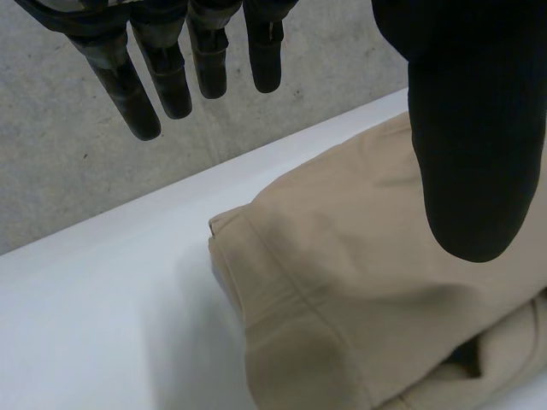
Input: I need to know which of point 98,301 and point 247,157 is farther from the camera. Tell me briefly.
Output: Point 247,157 lies farther out.
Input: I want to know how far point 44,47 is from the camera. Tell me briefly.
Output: About 49.9 centimetres.
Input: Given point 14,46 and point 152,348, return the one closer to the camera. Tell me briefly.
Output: That would be point 152,348.
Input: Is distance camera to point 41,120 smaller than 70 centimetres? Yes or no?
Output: yes
